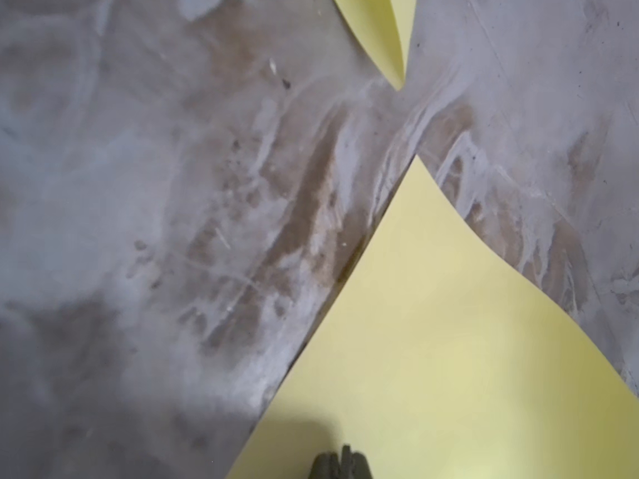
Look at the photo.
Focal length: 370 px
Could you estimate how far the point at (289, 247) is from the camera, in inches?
about 4 in
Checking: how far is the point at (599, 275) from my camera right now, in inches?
about 7 in
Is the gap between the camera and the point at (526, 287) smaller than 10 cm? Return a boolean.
false
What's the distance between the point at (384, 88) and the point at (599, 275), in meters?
about 0.15 m
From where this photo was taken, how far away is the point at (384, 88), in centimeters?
about 11 cm
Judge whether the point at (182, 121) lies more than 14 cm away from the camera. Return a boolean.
false
